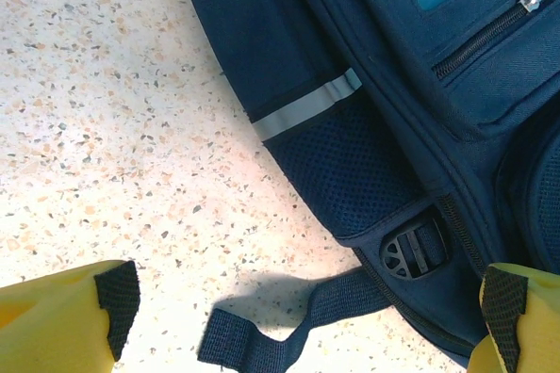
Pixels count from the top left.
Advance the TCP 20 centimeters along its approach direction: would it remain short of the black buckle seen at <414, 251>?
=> nope
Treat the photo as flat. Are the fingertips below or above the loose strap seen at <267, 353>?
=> The fingertips appear above the loose strap seen at <267, 353> in the photo.
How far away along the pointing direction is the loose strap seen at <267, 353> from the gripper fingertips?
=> About 0.053 meters along the axis.
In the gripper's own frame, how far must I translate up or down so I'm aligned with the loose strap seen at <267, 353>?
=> For the arm to point straight at the loose strap seen at <267, 353>, its up/down shift in the gripper's own frame is 0.106 meters down.
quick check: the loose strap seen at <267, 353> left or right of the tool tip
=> My answer: left.
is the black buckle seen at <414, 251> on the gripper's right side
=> yep
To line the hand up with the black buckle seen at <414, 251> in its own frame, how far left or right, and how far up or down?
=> It's 0.054 meters right and 0.054 meters down in the gripper's frame.
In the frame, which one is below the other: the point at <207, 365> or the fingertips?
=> The point at <207, 365> appears below the fingertips in the frame.
